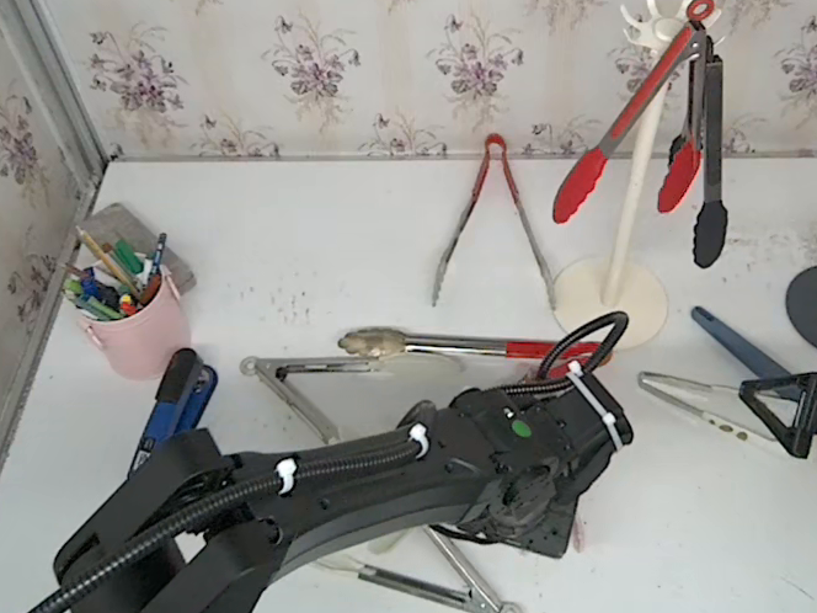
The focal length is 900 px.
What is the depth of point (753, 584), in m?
0.87
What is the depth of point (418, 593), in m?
0.85
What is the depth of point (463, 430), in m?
0.60
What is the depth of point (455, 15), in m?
1.11
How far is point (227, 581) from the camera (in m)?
0.44
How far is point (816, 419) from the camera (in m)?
0.66
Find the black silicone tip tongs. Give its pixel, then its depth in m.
(711, 227), 0.877 m
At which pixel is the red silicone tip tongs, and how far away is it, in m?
(585, 171), 0.839 m
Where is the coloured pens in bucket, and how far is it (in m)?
(116, 280), 0.976 m
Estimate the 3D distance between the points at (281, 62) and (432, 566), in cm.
65.4
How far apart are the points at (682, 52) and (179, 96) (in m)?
0.74
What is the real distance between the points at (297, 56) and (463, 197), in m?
0.28
